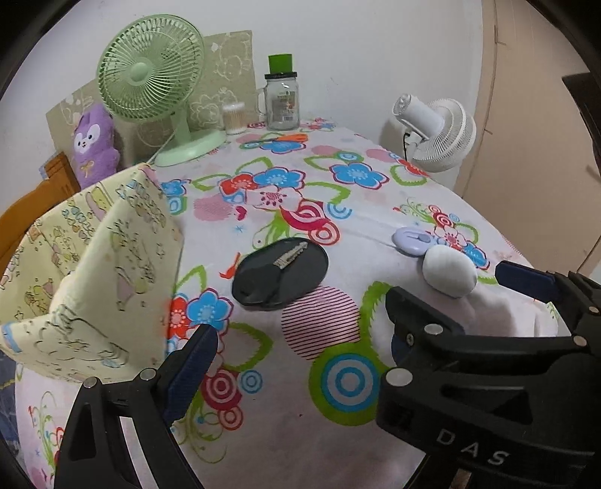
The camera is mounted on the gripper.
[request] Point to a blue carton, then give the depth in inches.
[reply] This photo doesn't show any blue carton.
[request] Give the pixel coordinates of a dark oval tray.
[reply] column 280, row 277
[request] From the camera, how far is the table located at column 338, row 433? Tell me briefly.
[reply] Estimated at 4.3 inches.
